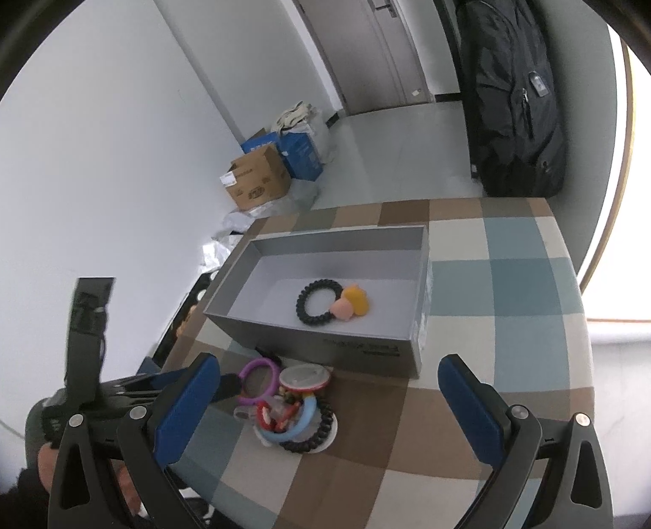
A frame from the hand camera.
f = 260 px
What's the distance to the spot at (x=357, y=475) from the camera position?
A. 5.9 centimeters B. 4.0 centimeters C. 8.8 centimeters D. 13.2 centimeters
D. 13.2 centimeters

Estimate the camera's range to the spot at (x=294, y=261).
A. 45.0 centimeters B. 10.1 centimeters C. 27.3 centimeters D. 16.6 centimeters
C. 27.3 centimeters

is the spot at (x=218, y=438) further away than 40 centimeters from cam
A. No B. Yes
A. No

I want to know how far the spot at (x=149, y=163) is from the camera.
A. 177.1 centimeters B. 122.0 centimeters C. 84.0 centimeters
C. 84.0 centimeters

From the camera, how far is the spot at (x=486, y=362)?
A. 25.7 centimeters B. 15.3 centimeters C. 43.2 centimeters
B. 15.3 centimeters

